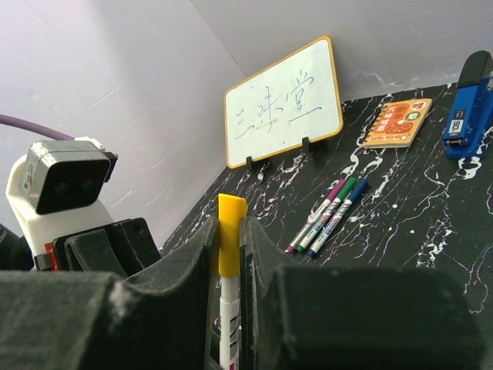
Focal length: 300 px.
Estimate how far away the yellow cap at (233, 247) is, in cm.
15.2
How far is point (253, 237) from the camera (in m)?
0.110
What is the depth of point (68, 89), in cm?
63.4
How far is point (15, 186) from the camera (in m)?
0.184
